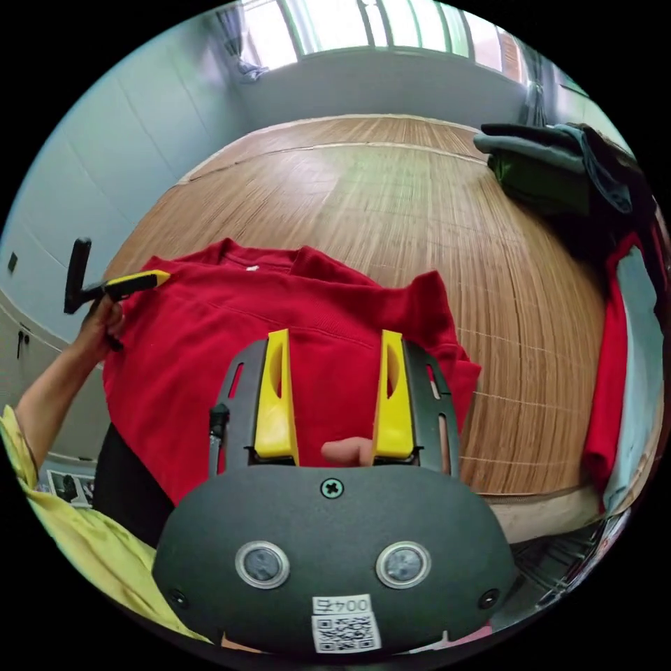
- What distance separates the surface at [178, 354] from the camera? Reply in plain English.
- The estimated depth of the surface at [178, 354] from the camera is 21.2 centimetres.
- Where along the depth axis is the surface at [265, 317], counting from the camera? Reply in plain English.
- The camera sees the surface at [265, 317] at a depth of 22.3 centimetres.
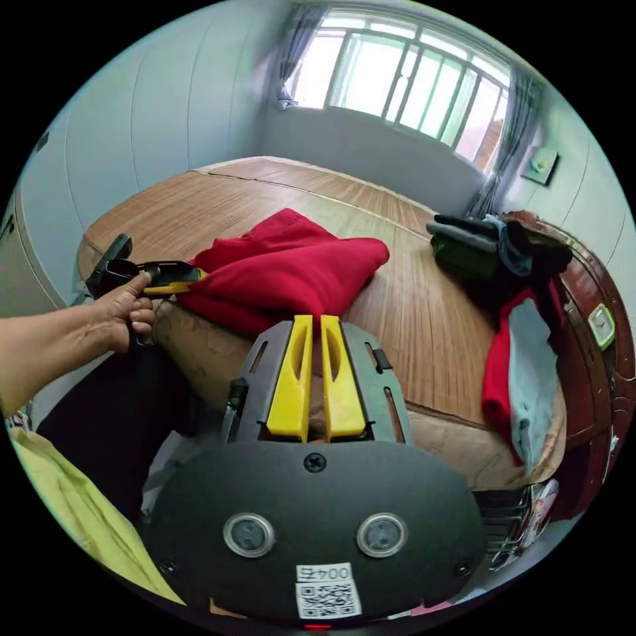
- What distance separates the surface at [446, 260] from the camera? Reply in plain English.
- The estimated depth of the surface at [446, 260] from the camera is 60.3 centimetres.
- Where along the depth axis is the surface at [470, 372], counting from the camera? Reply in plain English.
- The camera sees the surface at [470, 372] at a depth of 35.5 centimetres.
